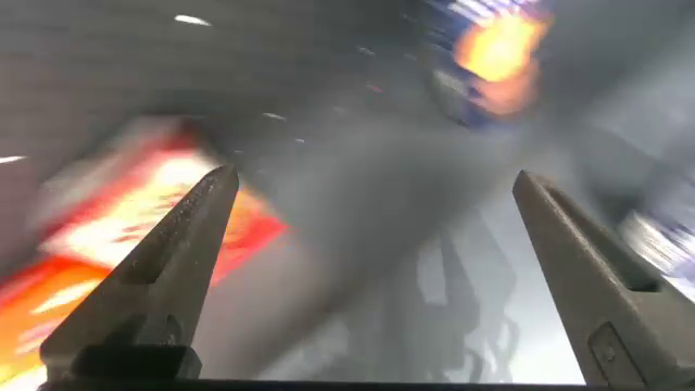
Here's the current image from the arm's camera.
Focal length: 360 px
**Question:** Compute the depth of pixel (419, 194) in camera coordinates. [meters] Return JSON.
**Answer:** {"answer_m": 0.311}

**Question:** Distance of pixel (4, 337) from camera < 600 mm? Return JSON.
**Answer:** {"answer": true}

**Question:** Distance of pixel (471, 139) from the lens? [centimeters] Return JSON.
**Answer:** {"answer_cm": 32.4}

